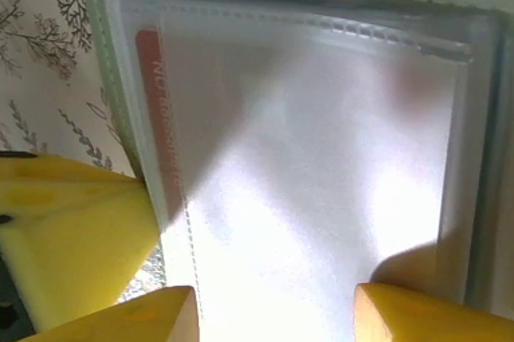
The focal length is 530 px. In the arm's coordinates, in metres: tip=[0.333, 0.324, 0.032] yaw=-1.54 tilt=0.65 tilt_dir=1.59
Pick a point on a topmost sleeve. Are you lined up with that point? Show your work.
Topmost sleeve: at (310, 176)
Where the gripper would land if lowered straight down: (316, 271)
Offset right in the image ≈ 0.000 m
Offset up in the image ≈ 0.022 m
Image right, in the arm's axes = (cos(yaw), sin(yaw)) = (cos(-1.54), sin(-1.54)) = (0.031, -1.000)
Image up, in the arm's axes = (-sin(yaw), cos(yaw)) = (1.000, 0.031)
Move = offset right × image right + offset up × image up = 0.000 × (0.031, -1.000) + 0.022 × (1.000, 0.031) = (0.022, 0.001) m
Target = tip + move = (0.333, 0.324) + (0.022, 0.001) = (0.355, 0.325) m
Distance to move = √(0.022² + 0.001²) = 0.022 m
Lined up (within 0.02 m)? 0.022 ≥ 0.02, so no
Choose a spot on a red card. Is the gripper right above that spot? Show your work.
Red card: at (149, 97)
Where the gripper would land if lowered straight down: (316, 271)
Offset right in the image ≈ -0.039 m
Offset up in the image ≈ 0.028 m
Image right, in the arm's axes = (cos(yaw), sin(yaw)) = (cos(-1.54), sin(-1.54)) = (0.031, -1.000)
Image up, in the arm's axes = (-sin(yaw), cos(yaw)) = (1.000, 0.031)
Move = offset right × image right + offset up × image up = -0.039 × (0.031, -1.000) + 0.028 × (1.000, 0.031) = (0.027, 0.040) m
Target = tip + move = (0.333, 0.324) + (0.027, 0.040) = (0.360, 0.364) m
Distance to move = √(0.027² + 0.040²) = 0.048 m
Lined up (within 0.02 m)? 0.048 ≥ 0.02, so no
